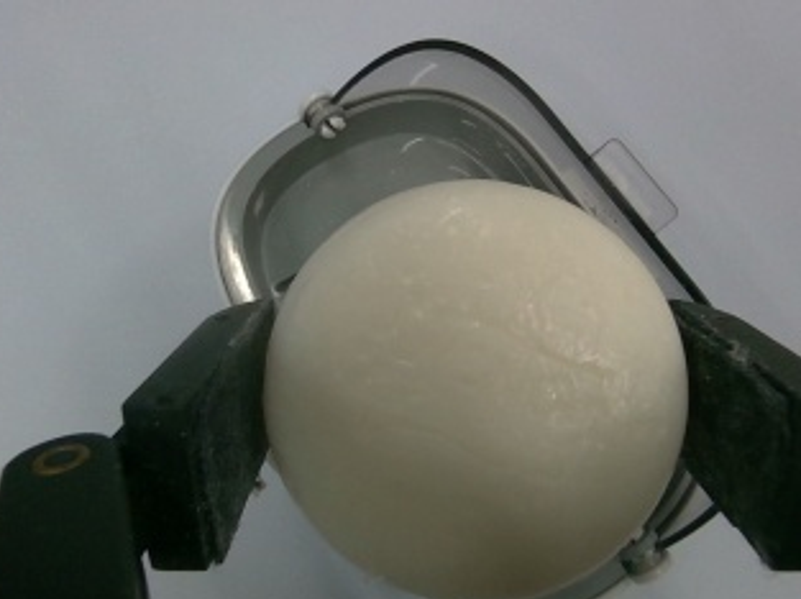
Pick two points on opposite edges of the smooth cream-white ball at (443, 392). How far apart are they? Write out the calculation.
Real size ≈ 6.2 cm
Edge pixels: (264, 392), (687, 392)
Size in pixels = 687 − 264 = 423 px
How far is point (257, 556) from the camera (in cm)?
16.5
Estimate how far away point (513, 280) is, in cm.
7.5
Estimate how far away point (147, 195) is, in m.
0.190
